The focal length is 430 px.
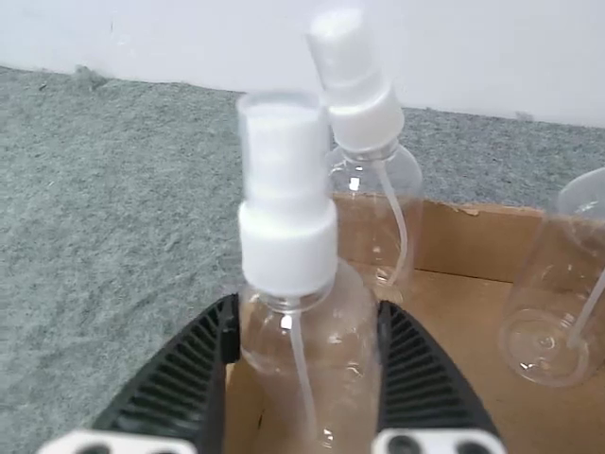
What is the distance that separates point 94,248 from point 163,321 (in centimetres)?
7.6

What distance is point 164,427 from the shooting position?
0.279 feet

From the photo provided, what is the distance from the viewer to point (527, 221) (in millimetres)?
190

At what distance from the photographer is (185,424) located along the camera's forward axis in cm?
8.7

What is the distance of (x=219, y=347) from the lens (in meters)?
0.116

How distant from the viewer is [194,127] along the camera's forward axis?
0.332 metres

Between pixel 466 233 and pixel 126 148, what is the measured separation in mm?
251

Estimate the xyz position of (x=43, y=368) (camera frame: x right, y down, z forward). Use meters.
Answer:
(-0.132, 0.070, 0.212)

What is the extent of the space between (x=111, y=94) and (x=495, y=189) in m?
0.325

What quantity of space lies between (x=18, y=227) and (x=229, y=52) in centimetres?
20.4

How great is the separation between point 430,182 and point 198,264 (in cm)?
15.6

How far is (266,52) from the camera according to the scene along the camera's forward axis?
1.128 ft

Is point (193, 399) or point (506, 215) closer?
point (193, 399)

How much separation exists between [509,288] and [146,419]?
188 millimetres

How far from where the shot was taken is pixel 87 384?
20.4cm

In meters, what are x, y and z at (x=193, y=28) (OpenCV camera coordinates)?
(-0.096, -0.162, 0.349)

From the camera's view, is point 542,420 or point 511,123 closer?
point 542,420

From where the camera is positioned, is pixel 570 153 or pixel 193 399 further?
pixel 570 153

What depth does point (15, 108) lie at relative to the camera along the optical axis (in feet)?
1.240

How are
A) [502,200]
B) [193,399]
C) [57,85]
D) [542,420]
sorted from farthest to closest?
1. [57,85]
2. [502,200]
3. [542,420]
4. [193,399]

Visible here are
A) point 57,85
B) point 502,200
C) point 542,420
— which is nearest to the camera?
point 542,420

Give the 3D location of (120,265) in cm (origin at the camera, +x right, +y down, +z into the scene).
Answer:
(-11.1, 2.2, 24.9)

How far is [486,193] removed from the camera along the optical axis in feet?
0.875
